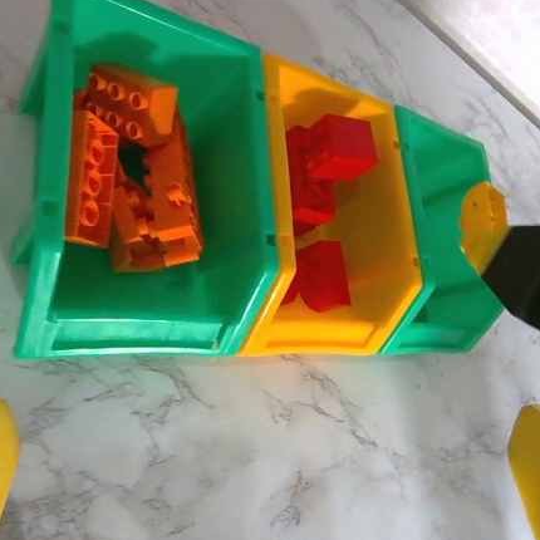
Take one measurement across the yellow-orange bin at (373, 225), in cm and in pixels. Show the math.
Real size ≈ 18.2 cm
Opposite edges: (328, 352), (349, 87)
Size in the image = sqrt((349 - 328)^2 + (352 - 87)^2) = 266 px
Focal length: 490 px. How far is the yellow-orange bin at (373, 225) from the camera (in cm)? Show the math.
Distance = focal length * real size / size in the image = 490 * 18.2 / 266 = 33.5 cm
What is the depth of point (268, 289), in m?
0.27
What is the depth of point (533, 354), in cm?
55.4
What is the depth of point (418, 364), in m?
0.43
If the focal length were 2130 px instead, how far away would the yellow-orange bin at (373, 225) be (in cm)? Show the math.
Distance = focal length * real size / size in the image = 2130 * 18.2 / 266 = 145.7 cm
